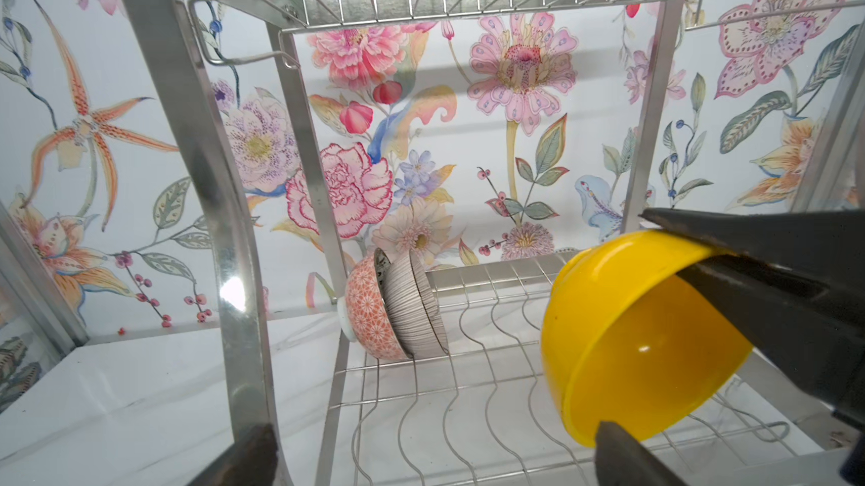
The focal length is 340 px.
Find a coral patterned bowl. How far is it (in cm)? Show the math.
Position in the image: (371, 308)
Edges: (358, 263), (378, 358)
Apparent size = sqrt((378 - 358)^2 + (358 - 263)^2) = 97 px
Real size: about 8.9 cm
Distance from the camera = focal length * real size / apparent size = 340 * 8.9 / 97 = 31.2 cm
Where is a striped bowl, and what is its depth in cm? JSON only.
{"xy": [418, 308], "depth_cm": 31.2}
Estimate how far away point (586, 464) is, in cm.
28.7
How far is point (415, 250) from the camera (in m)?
0.540
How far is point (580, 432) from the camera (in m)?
0.147
